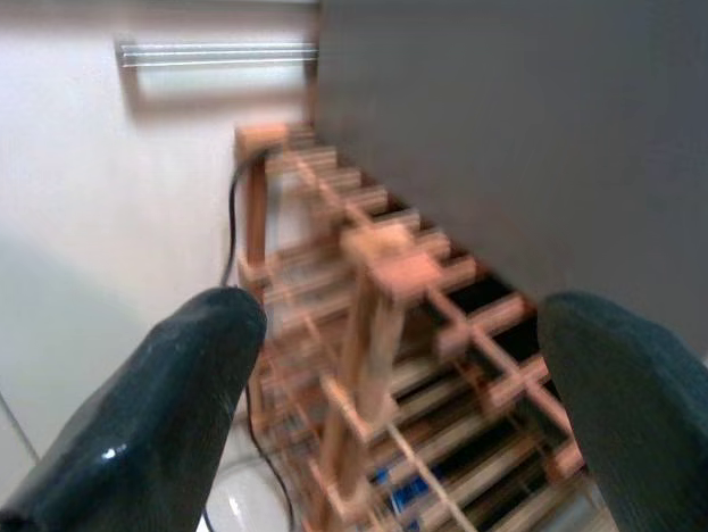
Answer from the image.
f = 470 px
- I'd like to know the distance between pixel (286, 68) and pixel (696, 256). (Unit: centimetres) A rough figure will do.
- About 41cm, straight-line.
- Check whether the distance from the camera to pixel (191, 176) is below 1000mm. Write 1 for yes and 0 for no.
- 1
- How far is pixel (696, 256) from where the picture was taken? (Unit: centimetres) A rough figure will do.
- About 23cm.
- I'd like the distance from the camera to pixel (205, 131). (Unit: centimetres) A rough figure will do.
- Estimated at 48cm.
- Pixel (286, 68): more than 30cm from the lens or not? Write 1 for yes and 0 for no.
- 1
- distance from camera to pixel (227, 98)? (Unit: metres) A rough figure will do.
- The camera is 0.47m from pixel (227, 98).
